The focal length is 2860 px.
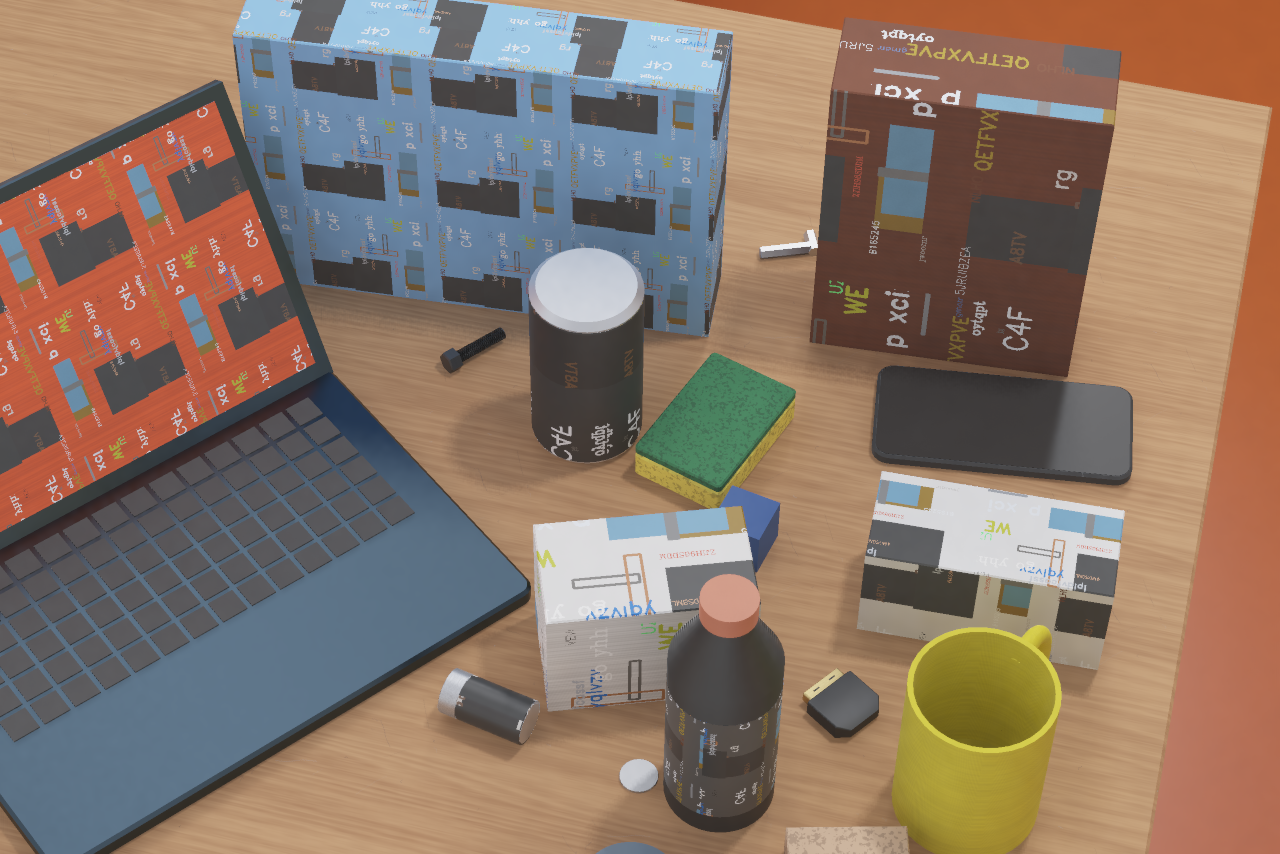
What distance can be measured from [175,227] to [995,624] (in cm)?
51.9

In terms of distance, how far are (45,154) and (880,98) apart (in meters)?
0.58

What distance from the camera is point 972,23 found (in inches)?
122.21

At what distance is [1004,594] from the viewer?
156.4 centimetres

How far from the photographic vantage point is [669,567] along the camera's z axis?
153.8cm

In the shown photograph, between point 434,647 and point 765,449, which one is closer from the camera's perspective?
point 434,647

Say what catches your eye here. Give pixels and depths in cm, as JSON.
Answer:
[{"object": "hex key", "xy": [792, 248], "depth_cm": 180.0}, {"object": "phone", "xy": [1003, 425], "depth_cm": 170.4}]

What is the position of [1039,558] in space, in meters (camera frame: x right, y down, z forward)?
(0.218, 0.072, 1.562)

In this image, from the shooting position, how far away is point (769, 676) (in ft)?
4.73

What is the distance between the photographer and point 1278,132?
9.834 feet

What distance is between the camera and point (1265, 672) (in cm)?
254.1

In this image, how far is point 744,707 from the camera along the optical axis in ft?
4.72

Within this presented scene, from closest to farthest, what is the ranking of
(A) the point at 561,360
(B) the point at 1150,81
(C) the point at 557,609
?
(C) the point at 557,609
(A) the point at 561,360
(B) the point at 1150,81

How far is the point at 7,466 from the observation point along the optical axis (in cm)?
162.0

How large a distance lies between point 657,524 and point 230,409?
29.1cm

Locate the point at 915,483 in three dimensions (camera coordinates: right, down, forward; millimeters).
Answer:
(154, 32, 1596)

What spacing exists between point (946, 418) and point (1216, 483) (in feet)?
3.42

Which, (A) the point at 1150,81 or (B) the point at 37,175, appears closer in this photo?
(B) the point at 37,175
